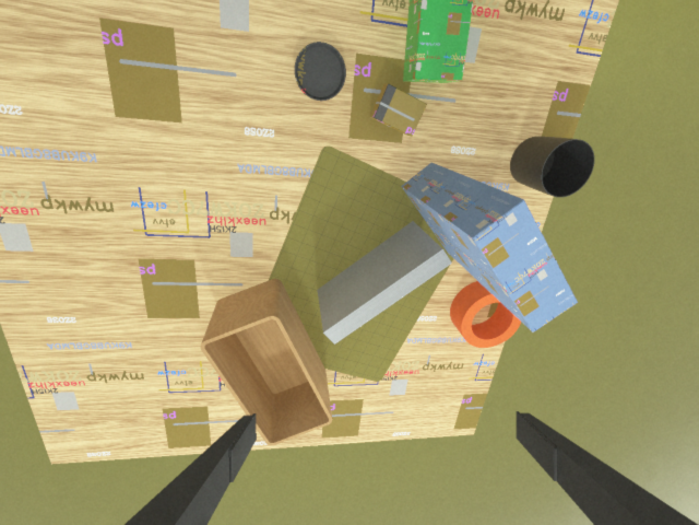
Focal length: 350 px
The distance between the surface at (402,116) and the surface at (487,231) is 0.22 m.
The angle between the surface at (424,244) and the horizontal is 90°.
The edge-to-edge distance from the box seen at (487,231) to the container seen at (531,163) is 0.09 m.
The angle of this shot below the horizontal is 64°.
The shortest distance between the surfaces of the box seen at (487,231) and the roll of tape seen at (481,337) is 0.08 m.
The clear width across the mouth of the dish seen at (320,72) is 0.06 m.
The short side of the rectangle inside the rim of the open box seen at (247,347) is 0.10 m.
